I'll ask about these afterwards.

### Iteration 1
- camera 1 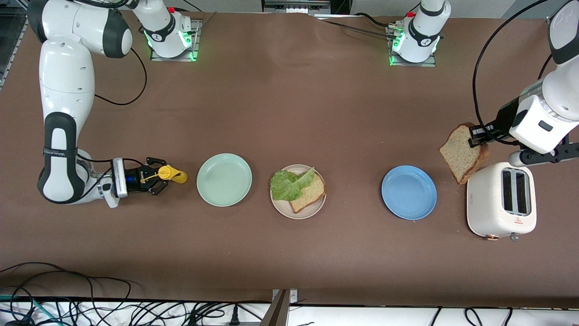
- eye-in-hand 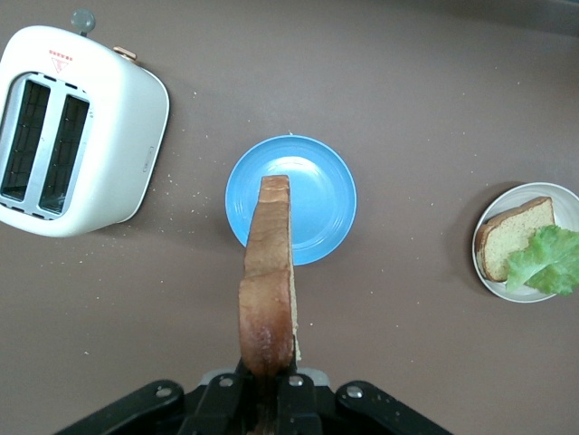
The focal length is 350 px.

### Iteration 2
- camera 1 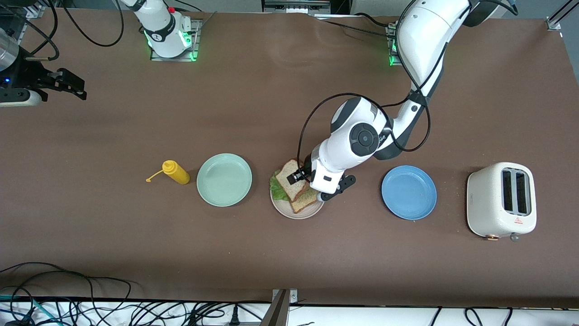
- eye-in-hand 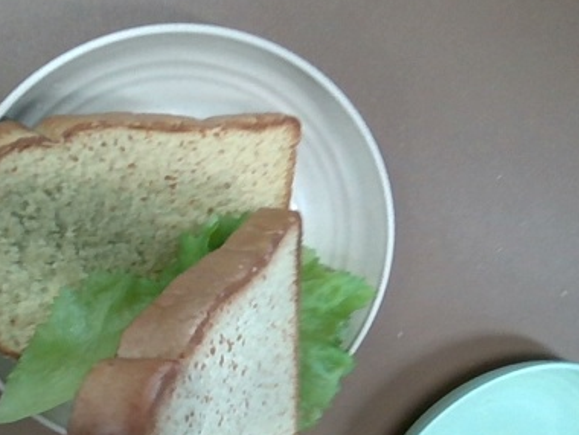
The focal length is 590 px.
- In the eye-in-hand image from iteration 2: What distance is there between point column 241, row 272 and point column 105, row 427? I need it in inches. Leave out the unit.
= 2.4
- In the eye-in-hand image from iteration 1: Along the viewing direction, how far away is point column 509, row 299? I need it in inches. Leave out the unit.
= 22.6
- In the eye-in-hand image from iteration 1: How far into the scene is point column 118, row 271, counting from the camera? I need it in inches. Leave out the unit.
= 22.1
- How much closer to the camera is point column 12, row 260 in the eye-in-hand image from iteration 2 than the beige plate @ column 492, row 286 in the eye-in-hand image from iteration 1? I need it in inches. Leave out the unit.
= 13.7
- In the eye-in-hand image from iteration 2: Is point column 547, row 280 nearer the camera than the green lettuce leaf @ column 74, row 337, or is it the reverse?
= green lettuce leaf @ column 74, row 337
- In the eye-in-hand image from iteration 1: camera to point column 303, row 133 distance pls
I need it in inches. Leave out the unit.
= 21.2
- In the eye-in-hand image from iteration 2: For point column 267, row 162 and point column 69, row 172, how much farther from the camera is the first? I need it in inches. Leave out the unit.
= 1.6
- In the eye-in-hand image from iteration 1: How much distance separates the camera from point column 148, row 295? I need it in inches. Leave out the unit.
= 22.5
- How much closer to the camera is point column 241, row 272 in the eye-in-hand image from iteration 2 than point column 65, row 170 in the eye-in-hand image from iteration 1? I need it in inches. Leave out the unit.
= 9.3
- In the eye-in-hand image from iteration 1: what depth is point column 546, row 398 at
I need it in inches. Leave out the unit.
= 24.9
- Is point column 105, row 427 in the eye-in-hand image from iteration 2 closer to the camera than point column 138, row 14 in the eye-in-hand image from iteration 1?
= Yep.
